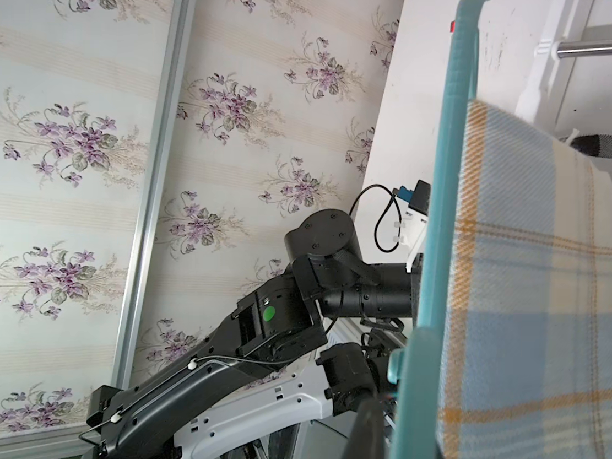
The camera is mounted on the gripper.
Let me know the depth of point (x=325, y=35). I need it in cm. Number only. 74.2
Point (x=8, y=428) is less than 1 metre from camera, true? Yes.
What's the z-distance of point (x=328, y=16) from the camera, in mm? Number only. 734
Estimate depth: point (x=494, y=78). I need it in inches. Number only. 19.2
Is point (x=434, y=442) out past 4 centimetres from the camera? Yes.
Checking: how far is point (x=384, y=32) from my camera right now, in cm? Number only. 77.9
